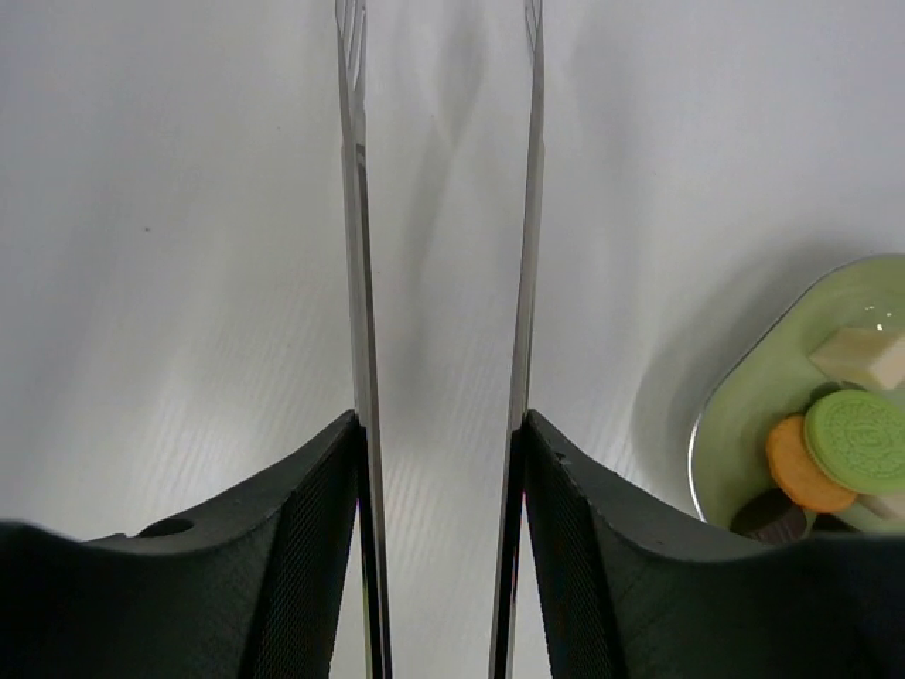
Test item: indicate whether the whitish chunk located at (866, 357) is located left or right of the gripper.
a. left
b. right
b
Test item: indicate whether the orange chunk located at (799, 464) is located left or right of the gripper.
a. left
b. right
b
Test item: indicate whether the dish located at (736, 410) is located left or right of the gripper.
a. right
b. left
a
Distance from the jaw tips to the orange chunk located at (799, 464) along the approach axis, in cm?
2.8cm.
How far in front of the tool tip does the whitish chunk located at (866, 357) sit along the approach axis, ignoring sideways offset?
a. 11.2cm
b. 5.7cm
b
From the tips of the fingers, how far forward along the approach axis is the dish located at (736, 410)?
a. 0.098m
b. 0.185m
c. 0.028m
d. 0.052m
d
